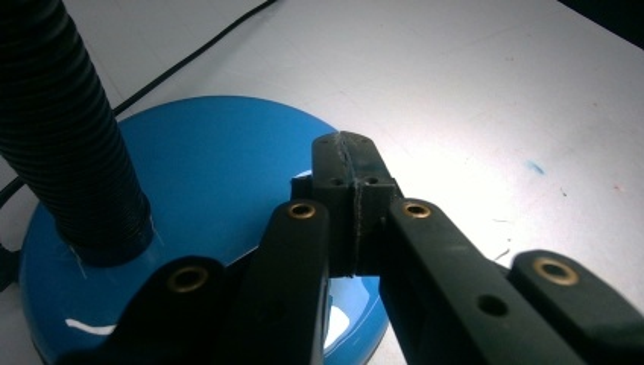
How far off is the spot at (94, 291) from whoever took this picture? Use a full sentence.
Answer:
The estimated depth of the spot at (94, 291) from the camera is 10 cm.
hey which is further back, the spot at (137, 126) or the spot at (467, 245)
Use a full sentence.
Answer:
Comparing how far the spot at (137, 126) and the spot at (467, 245) are from the camera, the farther is the spot at (137, 126).
Check: the spot at (284, 143) nearer than 9 cm to camera? Yes or no?
Answer:
No.
What depth would a depth sensor at the camera report for the spot at (599, 309)? Use a full sentence.
Answer:
The camera sees the spot at (599, 309) at a depth of 5 cm.
What depth does the camera see the spot at (454, 152) at? Tell me briefly.
Answer:
The spot at (454, 152) is at a depth of 21 cm.
Tell me how far into the scene the spot at (552, 239) sits, measured from the camera. Use a full sentence.
Answer:
The range from the camera to the spot at (552, 239) is 18 cm.
distance from the spot at (284, 143) to the spot at (599, 309)? Use a full sentence.
Answer:
Going straight from the spot at (284, 143) to the spot at (599, 309) covers 12 cm.
